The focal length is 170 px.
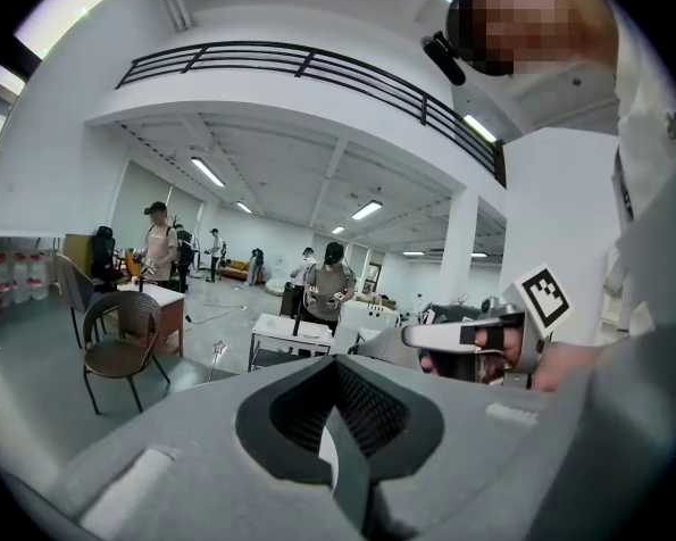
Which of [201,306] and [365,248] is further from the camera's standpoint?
[365,248]

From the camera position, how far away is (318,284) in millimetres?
1828

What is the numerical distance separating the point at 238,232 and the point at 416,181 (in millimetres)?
5196

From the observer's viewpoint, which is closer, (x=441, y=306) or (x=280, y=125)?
(x=441, y=306)

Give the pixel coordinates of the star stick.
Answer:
(216, 354)

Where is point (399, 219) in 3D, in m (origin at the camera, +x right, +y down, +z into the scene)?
(1.478, -1.221, 3.907)

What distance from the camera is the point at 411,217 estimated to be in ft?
11.318

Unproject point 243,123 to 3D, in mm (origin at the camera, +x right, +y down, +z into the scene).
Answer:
(-1204, -1895, 1617)

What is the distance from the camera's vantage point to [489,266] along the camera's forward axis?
12.521ft

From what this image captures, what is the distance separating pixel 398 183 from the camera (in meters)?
2.507

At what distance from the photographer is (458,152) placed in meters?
1.546

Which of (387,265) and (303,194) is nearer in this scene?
(303,194)

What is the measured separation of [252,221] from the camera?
16.721ft

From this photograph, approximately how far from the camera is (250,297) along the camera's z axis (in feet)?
14.642

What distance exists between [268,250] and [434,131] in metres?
5.119

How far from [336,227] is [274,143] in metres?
3.248

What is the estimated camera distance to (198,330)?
6.911ft

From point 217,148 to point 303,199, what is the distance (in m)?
2.340
